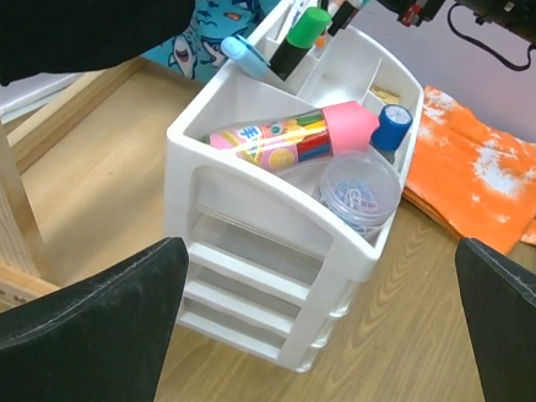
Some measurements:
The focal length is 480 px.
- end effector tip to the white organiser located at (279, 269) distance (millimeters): 266
